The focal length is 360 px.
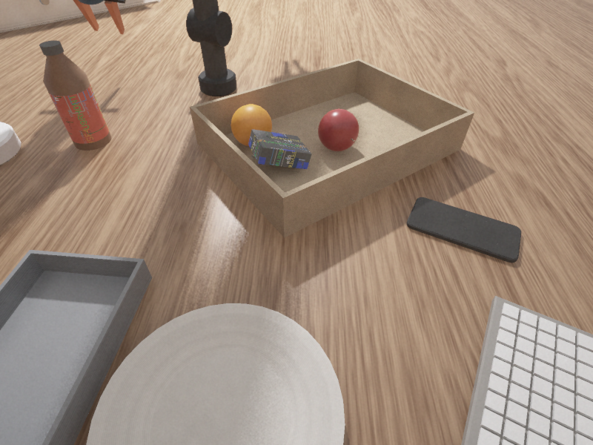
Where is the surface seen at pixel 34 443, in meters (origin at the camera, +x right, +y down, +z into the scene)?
(-0.239, 0.201, 0.330)

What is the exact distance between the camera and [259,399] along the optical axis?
35.7 cm

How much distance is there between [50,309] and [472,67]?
1.064 m

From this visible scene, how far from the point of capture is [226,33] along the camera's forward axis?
0.767 m

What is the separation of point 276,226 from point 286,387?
22.6 centimetres

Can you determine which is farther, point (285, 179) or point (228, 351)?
point (285, 179)

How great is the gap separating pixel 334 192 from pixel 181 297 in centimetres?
25.2

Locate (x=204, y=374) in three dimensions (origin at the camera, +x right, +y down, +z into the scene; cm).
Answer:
(-9.6, 15.7, 37.4)

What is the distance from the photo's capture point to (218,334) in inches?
15.72

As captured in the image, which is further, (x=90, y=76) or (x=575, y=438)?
(x=90, y=76)

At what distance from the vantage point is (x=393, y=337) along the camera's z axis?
1.342 ft

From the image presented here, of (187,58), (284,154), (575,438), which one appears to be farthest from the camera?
(187,58)

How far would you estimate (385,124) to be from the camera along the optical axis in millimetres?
739

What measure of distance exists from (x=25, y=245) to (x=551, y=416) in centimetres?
65.7

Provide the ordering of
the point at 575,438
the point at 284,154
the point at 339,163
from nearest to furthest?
the point at 575,438, the point at 284,154, the point at 339,163

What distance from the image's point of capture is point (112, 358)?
1.265ft

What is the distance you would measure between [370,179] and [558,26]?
117.0cm

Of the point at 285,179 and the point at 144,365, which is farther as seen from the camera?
the point at 285,179

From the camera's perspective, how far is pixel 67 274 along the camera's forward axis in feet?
1.525

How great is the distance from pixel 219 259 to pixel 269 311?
11.9cm

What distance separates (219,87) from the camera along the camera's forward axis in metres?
0.814

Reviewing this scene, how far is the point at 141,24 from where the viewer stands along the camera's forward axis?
3.943 feet

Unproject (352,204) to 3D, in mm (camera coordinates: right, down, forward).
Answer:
(88, -29, 569)
